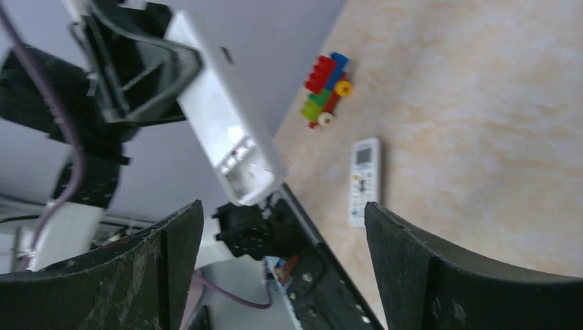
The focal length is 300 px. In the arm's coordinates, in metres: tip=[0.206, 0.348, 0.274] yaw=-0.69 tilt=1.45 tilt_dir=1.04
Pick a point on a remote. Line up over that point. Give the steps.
Remote: pixel (365, 166)
Going straight down, the gripper lands at: (495, 266)
Gap right in the image ≈ -0.119 m
Gap up in the image ≈ 0.157 m
Image right, in the arm's axes = (cos(yaw), sin(yaw)) = (cos(-0.69), sin(-0.69)) = (0.771, -0.637)
Image up, in the arm's axes = (-sin(yaw), cos(yaw)) = (0.637, 0.771)
Move = gap right × image right + gap up × image up = -0.119 × (0.771, -0.637) + 0.157 × (0.637, 0.771) = (0.008, 0.197) m
Goal = tip + move = (0.206, 0.348) + (0.008, 0.197) = (0.214, 0.545) m
Distance to move = √(0.008² + 0.197²) = 0.197 m
Lined up before moving (within 0.02 m)? 0.197 ≥ 0.02, so no
